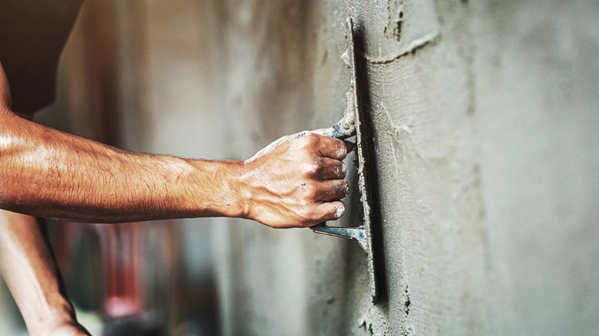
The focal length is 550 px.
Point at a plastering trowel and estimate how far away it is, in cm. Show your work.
Location: (344, 133)
Edges: (349, 18), (374, 301)
Size in pixels = √((374 − 349)² + (301 − 18)²) = 284 px
Physical size ≈ 27.0 cm
Distance = focal length × physical size / size in pixels = 550 × 27.0 / 284 = 52.3 cm
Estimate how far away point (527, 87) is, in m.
0.377
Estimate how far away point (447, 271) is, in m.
0.448
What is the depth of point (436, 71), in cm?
43.9
